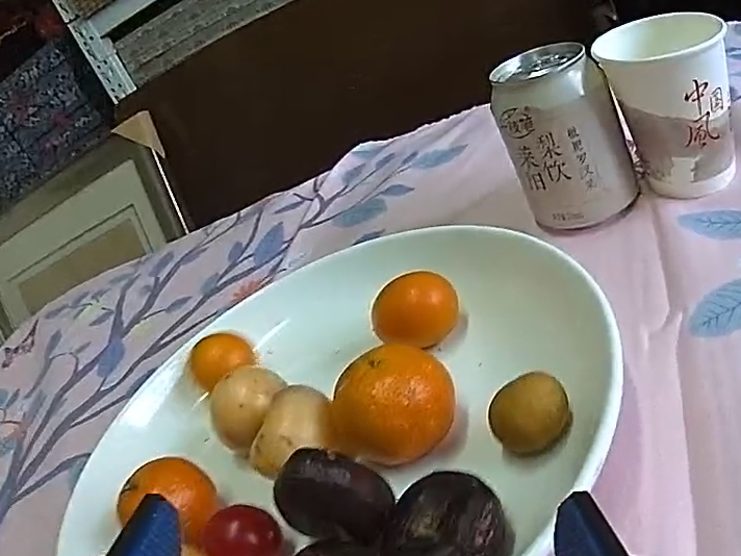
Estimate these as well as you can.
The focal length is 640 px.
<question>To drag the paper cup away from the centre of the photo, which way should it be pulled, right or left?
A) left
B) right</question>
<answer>B</answer>
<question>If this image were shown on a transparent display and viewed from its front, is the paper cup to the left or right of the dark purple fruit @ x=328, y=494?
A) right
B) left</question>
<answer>A</answer>
